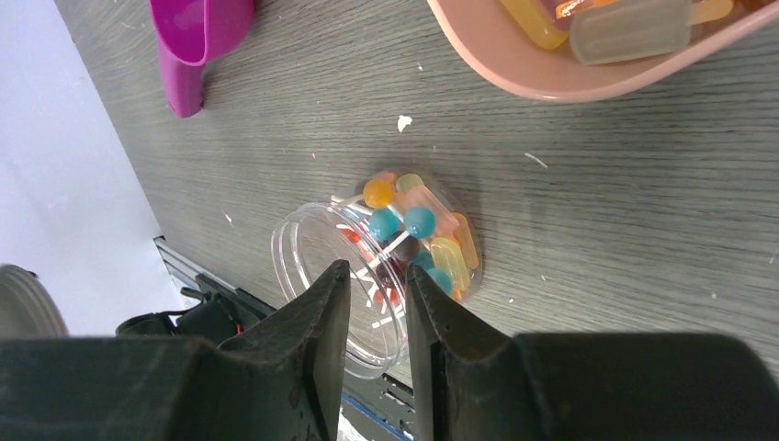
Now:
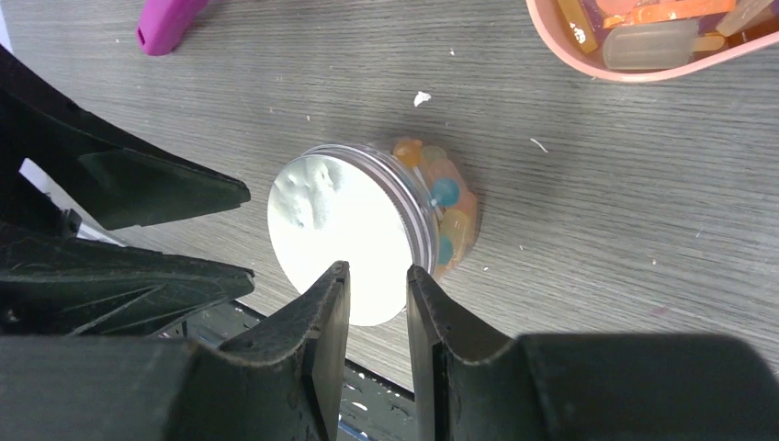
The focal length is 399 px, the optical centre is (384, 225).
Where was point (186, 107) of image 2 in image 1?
[224, 156]
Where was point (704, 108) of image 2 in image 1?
[745, 87]
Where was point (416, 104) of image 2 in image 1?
[400, 129]
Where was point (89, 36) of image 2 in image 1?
[150, 104]
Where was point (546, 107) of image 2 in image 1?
[533, 115]
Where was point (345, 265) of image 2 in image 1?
moved
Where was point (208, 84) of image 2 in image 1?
[233, 134]
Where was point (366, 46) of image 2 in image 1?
[341, 76]
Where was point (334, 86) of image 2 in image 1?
[326, 121]
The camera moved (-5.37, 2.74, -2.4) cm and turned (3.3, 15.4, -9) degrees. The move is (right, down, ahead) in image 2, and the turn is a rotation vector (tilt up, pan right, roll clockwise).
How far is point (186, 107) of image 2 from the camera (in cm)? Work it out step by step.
In image 1: (224, 156)
Lens distortion: small
With the camera's turn undone = (224, 156) rotated by (-3.3, -15.4, 9) degrees = (98, 134)
Disparity in x = 98 - 186 = -88 px
Pixels from centre = 98 - 384 = -286 px
Depth = (focal length * move right - pixels from centre * move ahead) / disparity = (399 * (-5.37) - (-286) * (-2.4)) / (-88) = (-2142.63 - 686.4) / (-88) = -2829.03 / (-88) = 32.1 cm
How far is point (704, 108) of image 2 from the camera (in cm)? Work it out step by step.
In image 1: (745, 87)
Lens distortion: small
With the camera's turn undone = (745, 87) rotated by (-3.3, -15.4, 9) degrees = (594, 173)
Disparity in x = 594 - 704 = -110 px
Pixels from centre = 594 - 384 = 210 px
Depth = (focal length * move right - pixels from centre * move ahead) / disparity = (399 * (-5.37) - 210 * (-2.4)) / (-110) = (-2142.63 - (-504)) / (-110) = -1638.63 / (-110) = 14.9 cm
